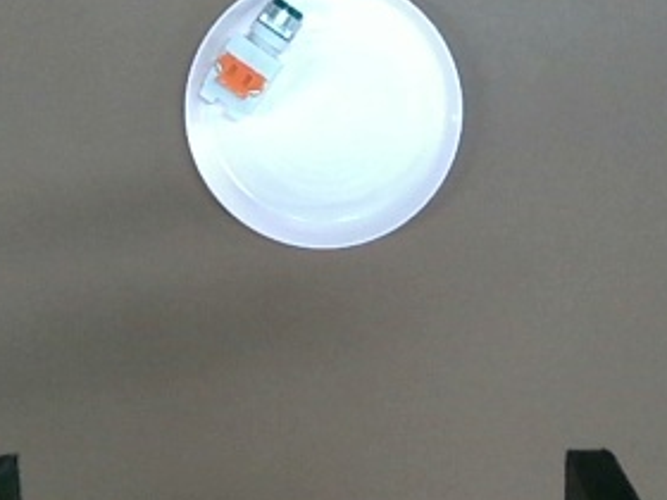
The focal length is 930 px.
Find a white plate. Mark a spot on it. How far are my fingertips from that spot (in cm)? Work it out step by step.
Where the fingertips would meet: at (294, 470), depth ≈ 16.4 cm
White plate: at (341, 155), depth ≈ 62.8 cm
Ahead = object depth - fingertip depth = 62.8 - 16.4 = 46.4 cm
Right of the fingertips ≈ 0.2 cm
Down from the fingertips ≈ -4.5 cm
Straight-line distance = sqrt(ahead^2 + right^2 + down^2) = sqrt(46.4^2 + 0.2^2 + (-4.5)^2) = 46.6 cm
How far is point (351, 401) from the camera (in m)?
0.65
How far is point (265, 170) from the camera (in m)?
0.63
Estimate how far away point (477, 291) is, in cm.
63.9
